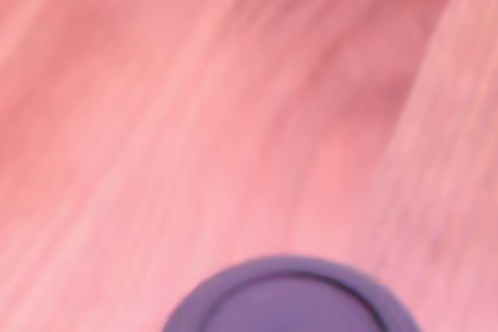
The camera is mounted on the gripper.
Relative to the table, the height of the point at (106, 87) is 0.0 in.
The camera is 5.8 in above the table.
